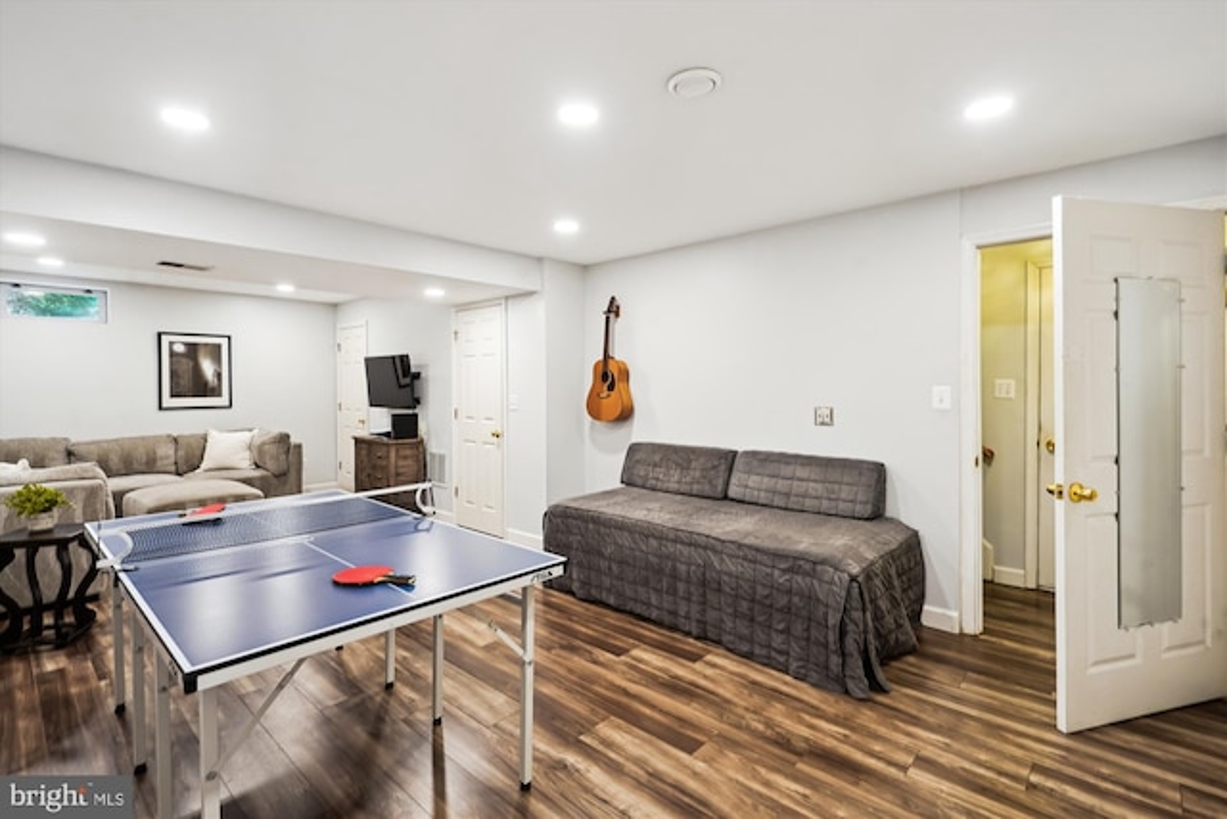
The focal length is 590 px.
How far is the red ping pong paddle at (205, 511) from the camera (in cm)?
253.9
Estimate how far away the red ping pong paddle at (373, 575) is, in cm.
172.4
